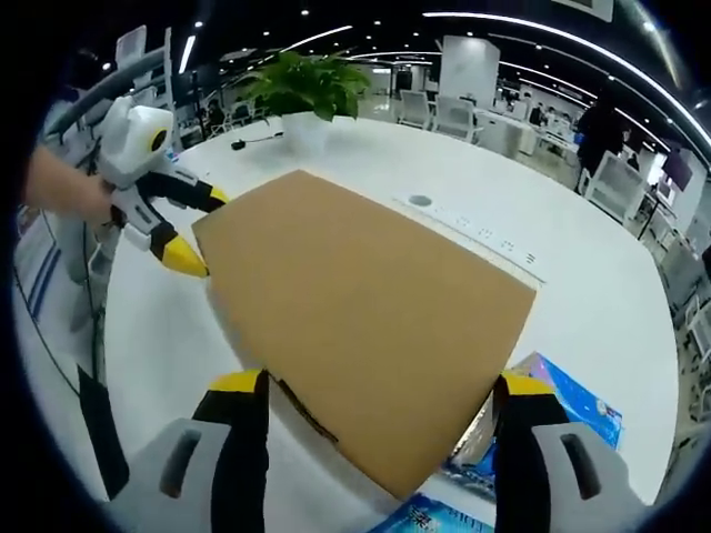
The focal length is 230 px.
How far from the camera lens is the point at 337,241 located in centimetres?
16.7

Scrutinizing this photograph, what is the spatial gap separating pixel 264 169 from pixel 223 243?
46.5 centimetres

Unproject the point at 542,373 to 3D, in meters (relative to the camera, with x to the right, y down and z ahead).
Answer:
(0.121, 0.073, 0.123)

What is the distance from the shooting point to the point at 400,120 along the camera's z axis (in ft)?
8.937

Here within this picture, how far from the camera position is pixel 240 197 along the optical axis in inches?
8.85

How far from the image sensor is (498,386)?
0.093 metres

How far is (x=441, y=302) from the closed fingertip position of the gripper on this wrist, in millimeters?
47

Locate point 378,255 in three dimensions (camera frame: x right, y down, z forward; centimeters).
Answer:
(0.4, -1.0, 15.6)

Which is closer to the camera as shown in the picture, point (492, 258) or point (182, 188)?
point (182, 188)

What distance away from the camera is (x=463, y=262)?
0.497ft

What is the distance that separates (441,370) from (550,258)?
1.121 ft

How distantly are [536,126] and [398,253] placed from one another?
5.710 metres

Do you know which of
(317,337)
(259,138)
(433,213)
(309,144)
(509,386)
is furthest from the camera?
(259,138)

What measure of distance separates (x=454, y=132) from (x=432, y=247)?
278.0 centimetres

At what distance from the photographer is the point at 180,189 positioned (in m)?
0.183

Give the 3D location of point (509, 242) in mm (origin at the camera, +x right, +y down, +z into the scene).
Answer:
(219, -45, 330)

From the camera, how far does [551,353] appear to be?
19.6 centimetres

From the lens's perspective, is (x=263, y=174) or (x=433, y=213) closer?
(x=433, y=213)

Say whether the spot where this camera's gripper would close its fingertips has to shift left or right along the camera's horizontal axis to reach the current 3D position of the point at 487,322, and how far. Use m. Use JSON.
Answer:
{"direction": "right", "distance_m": 0.053}

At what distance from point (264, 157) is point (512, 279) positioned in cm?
73.6

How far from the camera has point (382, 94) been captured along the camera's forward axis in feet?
15.922

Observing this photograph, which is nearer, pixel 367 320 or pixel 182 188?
pixel 367 320

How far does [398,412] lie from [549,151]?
5140mm

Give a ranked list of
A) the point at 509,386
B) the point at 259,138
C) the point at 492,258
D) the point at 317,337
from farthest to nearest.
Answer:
the point at 259,138, the point at 492,258, the point at 317,337, the point at 509,386

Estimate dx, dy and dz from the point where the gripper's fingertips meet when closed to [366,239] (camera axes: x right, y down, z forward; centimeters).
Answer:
(-1.6, -7.8, 4.1)

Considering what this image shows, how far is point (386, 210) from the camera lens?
0.195m

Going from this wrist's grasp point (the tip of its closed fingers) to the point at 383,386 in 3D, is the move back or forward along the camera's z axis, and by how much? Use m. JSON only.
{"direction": "back", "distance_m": 0.031}
